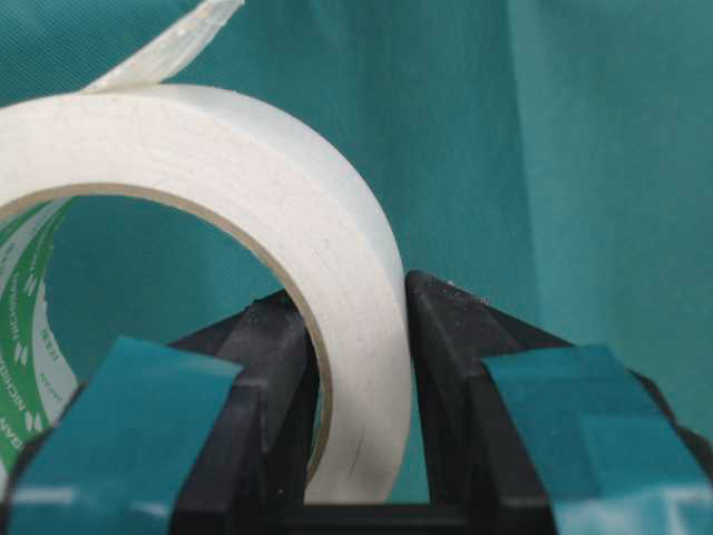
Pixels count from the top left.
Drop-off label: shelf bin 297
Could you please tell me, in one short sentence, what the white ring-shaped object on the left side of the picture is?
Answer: It is a roll of tape.
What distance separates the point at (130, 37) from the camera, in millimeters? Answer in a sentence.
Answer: The z-distance from the camera to the point at (130, 37) is 248 mm.
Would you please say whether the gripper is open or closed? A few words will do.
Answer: Closed around an object
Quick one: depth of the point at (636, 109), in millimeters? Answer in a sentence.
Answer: The camera is separated from the point at (636, 109) by 249 mm.
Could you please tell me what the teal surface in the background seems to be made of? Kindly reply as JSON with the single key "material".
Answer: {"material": "fabric"}
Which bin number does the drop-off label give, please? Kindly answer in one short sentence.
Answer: The label gives bin number 297.
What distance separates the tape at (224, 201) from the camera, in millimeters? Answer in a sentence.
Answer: The range from the camera to the tape at (224, 201) is 114 mm.
